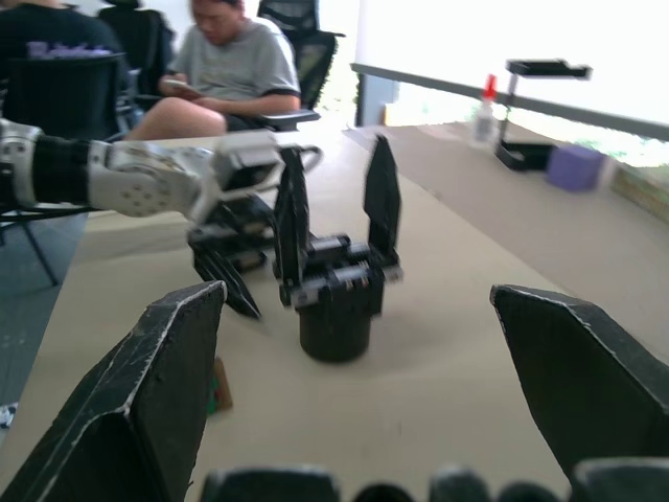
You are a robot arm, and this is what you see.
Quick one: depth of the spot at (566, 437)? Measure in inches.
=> about 3.0 inches
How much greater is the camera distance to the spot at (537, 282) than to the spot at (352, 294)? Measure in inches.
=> about 4.5 inches
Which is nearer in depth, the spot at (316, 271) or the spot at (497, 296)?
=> the spot at (497, 296)
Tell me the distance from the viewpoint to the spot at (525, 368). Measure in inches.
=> about 3.5 inches
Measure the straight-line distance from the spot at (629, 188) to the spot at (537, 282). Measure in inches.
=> about 10.9 inches
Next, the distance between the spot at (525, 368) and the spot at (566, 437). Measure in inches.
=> about 0.6 inches
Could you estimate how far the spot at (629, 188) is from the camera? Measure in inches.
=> about 19.9 inches
